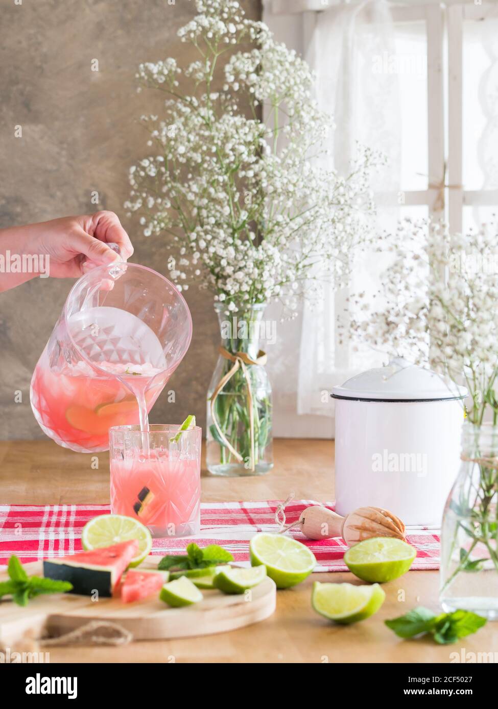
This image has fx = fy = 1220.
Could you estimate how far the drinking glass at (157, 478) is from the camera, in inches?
42.9 inches.
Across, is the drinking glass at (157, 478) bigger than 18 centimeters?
No.
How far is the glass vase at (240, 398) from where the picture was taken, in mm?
1486 millimeters.
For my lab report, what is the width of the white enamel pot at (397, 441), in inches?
5.7 inches.
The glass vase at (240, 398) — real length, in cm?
20.4 centimeters.
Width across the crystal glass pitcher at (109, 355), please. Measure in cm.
12.1 centimeters.
